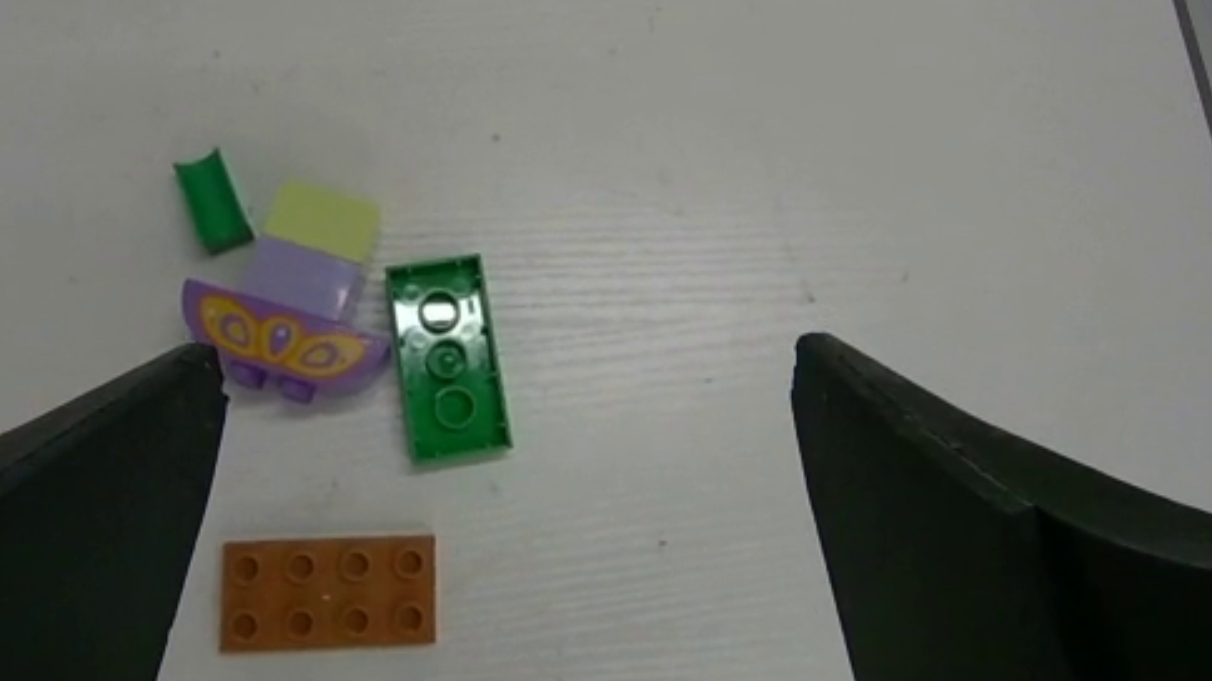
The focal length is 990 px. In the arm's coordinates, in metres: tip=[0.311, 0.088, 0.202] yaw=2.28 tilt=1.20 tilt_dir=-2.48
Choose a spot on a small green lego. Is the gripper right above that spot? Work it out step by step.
Small green lego: pixel (454, 411)
Spot straight below the gripper: (467, 471)
Error right in the image ≈ -0.004 m
Error up in the image ≈ 0.018 m
Image right, in the arm's axes = (cos(yaw), sin(yaw)) = (cos(2.28), sin(2.28)) = (-0.651, 0.759)
Image up, in the arm's axes = (-sin(yaw), cos(yaw)) = (-0.759, -0.651)
Move = error right * image right + error up * image up = -0.004 * (-0.651, 0.759) + 0.018 * (-0.759, -0.651) = (-0.011, -0.015) m
Goal = tip + move = (0.311, 0.088) + (-0.011, -0.015) = (0.300, 0.073) m
Distance to move = sqrt((-0.011)^2 + (-0.015)^2) = 0.019 m
Lined up (within 0.02 m)? 0.019 < 0.02, so yes
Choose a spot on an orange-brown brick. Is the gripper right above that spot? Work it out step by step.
Orange-brown brick: pixel (299, 594)
Spot straight below the gripper: (467, 471)
Error right in the image ≈ -0.050 m
Error up in the image ≈ -0.036 m
Image right, in the arm's axes = (cos(yaw), sin(yaw)) = (cos(2.28), sin(2.28)) = (-0.651, 0.759)
Image up, in the arm's axes = (-sin(yaw), cos(yaw)) = (-0.759, -0.651)
Move = error right * image right + error up * image up = -0.050 * (-0.651, 0.759) + (-0.036) * (-0.759, -0.651) = (0.060, -0.015) m
Goal = tip + move = (0.311, 0.088) + (0.060, -0.015) = (0.371, 0.073) m
Distance to move = sqrt(0.060^2 + (-0.015)^2) = 0.062 m
Lined up (within 0.02 m)? 0.062 >= 0.02, so no
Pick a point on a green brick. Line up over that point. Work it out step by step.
Green brick: pixel (321, 219)
Spot straight below the gripper: (467, 471)
Error right in the image ≈ -0.047 m
Error up in the image ≈ 0.072 m
Image right, in the arm's axes = (cos(yaw), sin(yaw)) = (cos(2.28), sin(2.28)) = (-0.651, 0.759)
Image up, in the arm's axes = (-sin(yaw), cos(yaw)) = (-0.759, -0.651)
Move = error right * image right + error up * image up = -0.047 * (-0.651, 0.759) + 0.072 * (-0.759, -0.651) = (-0.024, -0.083) m
Goal = tip + move = (0.311, 0.088) + (-0.024, -0.083) = (0.287, 0.005) m
Distance to move = sqrt((-0.024)^2 + (-0.083)^2) = 0.086 m
Lined up before the move (within 0.02 m)? 0.086 >= 0.02, so no
